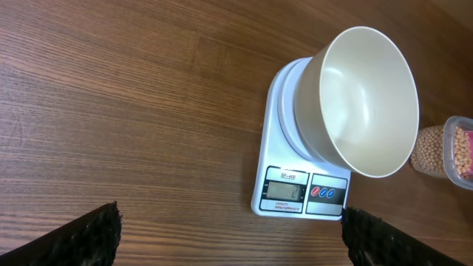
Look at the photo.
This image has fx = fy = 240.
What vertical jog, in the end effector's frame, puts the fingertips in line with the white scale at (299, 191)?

down by 0.133 m

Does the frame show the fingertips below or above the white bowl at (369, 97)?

below

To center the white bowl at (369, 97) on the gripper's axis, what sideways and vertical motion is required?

right by 0.184 m and down by 0.027 m

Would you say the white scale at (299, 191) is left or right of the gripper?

right

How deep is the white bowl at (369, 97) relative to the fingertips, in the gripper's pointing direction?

0.247 m

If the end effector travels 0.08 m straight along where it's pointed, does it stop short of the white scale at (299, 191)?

yes

